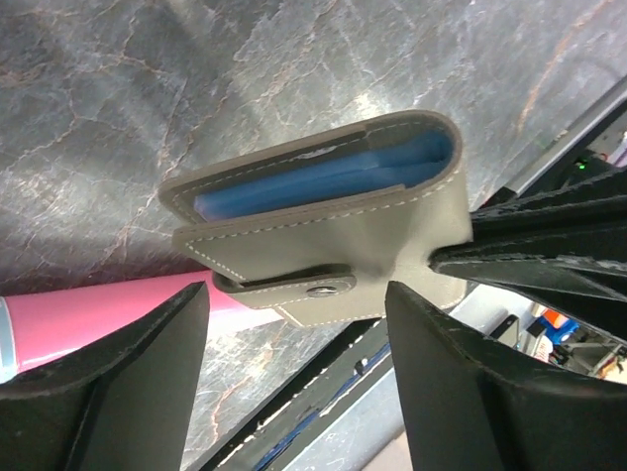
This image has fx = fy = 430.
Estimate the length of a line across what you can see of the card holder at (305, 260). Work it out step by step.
True size ≈ 7.6 cm
Opposite edges: (173, 244), (467, 203)
Size in pixels = √((467 − 173)² + (244 − 203)²) = 297 px
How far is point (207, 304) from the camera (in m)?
0.145
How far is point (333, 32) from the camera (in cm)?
18.3
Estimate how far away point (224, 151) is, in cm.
18.5
